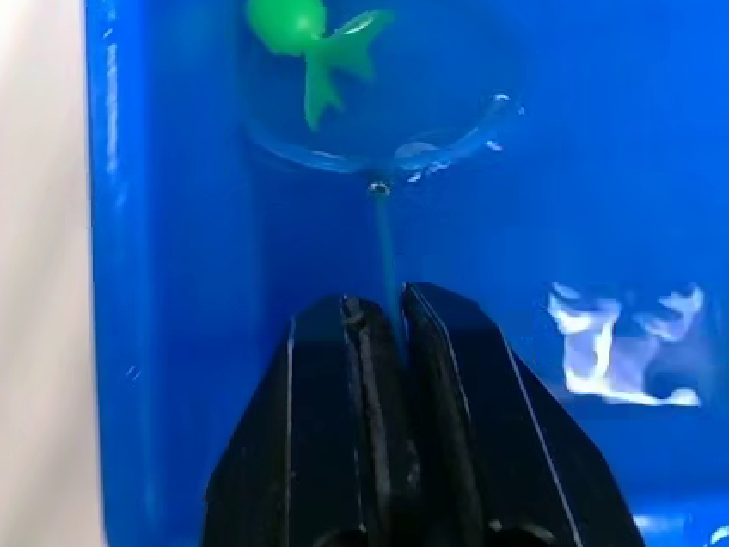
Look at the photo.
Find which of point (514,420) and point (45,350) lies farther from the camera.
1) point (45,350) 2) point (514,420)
1
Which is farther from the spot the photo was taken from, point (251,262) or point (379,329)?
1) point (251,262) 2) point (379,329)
1
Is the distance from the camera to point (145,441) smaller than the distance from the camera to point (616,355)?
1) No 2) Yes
2
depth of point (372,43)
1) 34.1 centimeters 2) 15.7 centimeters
2
